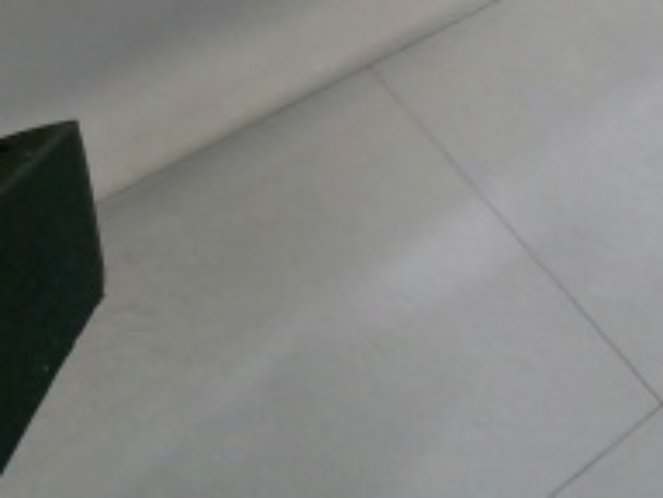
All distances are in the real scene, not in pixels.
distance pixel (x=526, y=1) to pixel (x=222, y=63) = 2.9 inches.
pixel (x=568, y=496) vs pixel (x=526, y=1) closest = Pixel (x=568, y=496).
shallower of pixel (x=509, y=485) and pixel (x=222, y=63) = Pixel (x=509, y=485).
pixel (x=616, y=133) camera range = 6.2 inches.
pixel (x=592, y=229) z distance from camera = 5.8 inches.
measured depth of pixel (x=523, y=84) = 6.4 inches.
